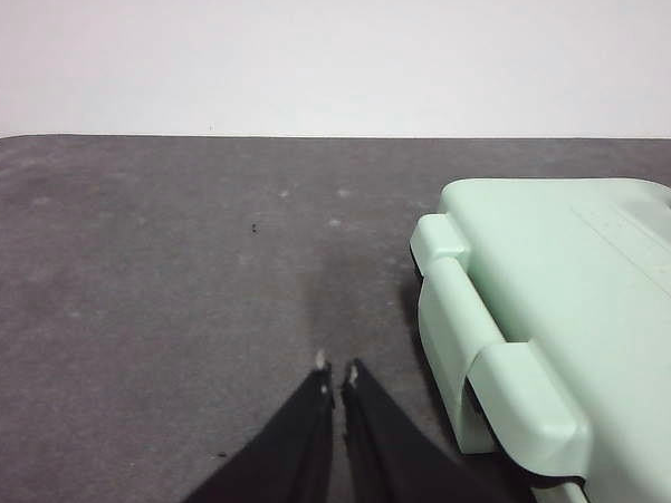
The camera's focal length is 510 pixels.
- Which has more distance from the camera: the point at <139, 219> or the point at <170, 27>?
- The point at <170, 27>
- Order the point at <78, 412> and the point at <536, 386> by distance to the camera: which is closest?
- The point at <536, 386>
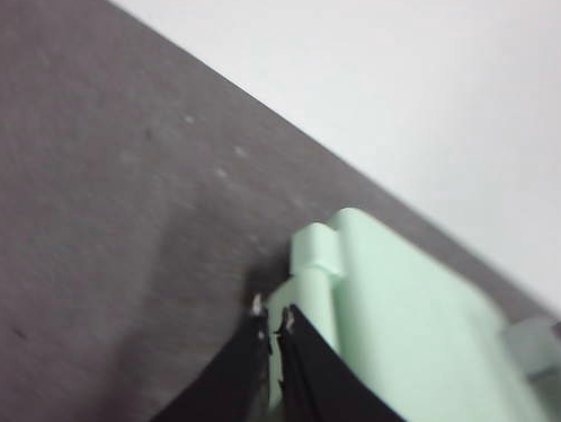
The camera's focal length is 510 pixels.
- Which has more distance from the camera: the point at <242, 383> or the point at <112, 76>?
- The point at <112, 76>
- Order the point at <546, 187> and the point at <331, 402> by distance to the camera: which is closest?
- The point at <331, 402>
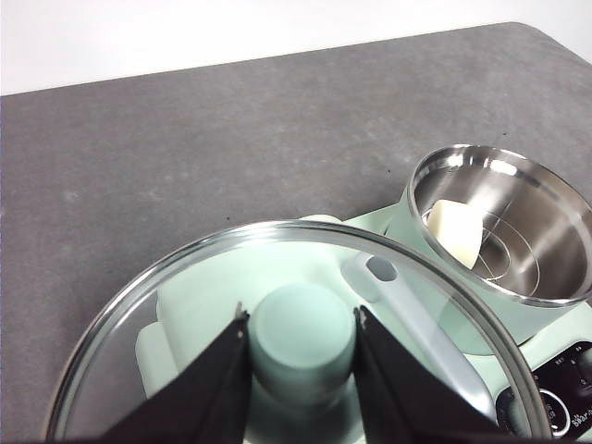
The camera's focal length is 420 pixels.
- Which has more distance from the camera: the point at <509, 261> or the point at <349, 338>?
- The point at <509, 261>
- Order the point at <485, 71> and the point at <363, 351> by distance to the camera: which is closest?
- The point at <363, 351>
